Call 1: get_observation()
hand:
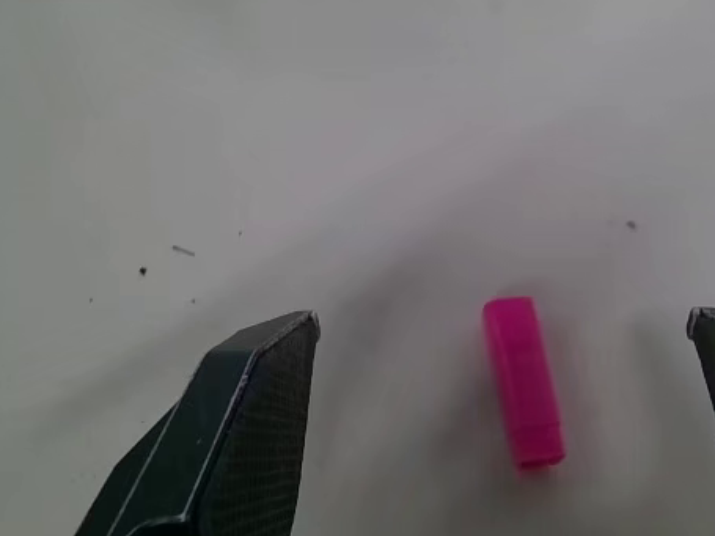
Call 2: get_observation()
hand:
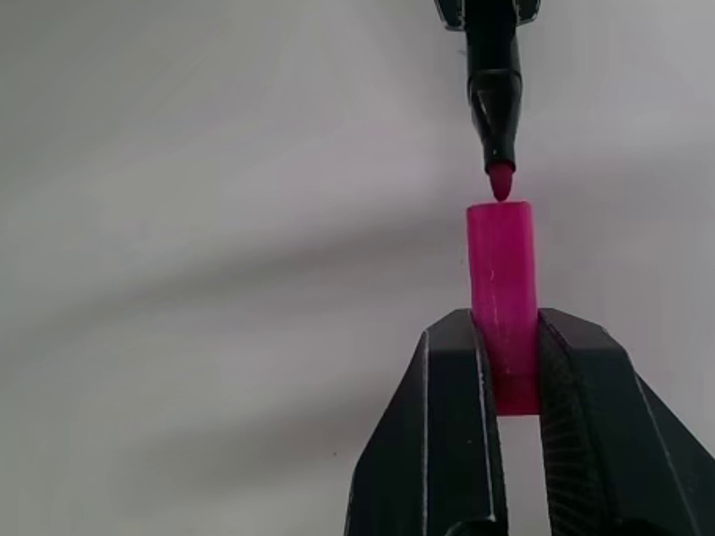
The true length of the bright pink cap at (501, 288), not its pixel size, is 3.3 cm.
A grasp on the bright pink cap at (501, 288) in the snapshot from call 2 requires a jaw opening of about 1.0 cm.
